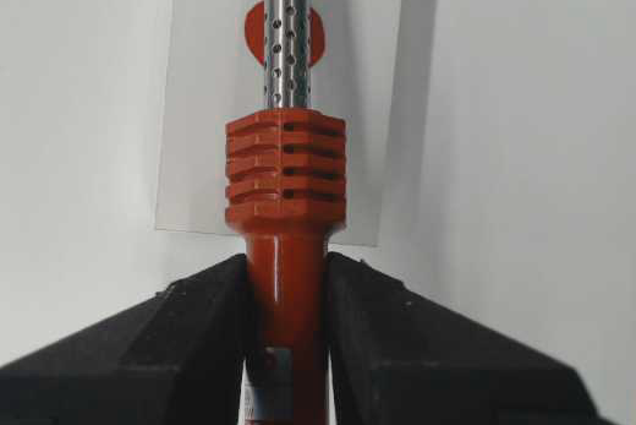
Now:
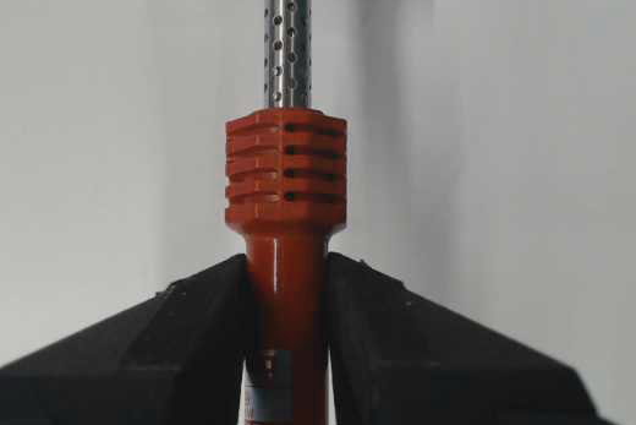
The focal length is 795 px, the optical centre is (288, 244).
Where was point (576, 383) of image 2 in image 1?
on the gripper
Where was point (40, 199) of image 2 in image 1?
out of view
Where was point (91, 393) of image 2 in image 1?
on the gripper
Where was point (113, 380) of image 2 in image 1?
on the gripper
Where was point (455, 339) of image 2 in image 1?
on the gripper
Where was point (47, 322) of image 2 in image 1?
out of view
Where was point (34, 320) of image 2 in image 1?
out of view
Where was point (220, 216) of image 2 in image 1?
out of view
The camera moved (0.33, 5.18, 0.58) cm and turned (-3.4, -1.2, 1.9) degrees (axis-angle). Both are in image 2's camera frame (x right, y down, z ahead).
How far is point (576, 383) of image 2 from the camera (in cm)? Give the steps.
Match in image 1: it moves with the camera, so can't triangulate
Estimated depth ≈ 8.2 cm
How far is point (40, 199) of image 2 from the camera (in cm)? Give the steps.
Match in image 1: out of view, so can't triangulate
Estimated depth ≈ 21.5 cm
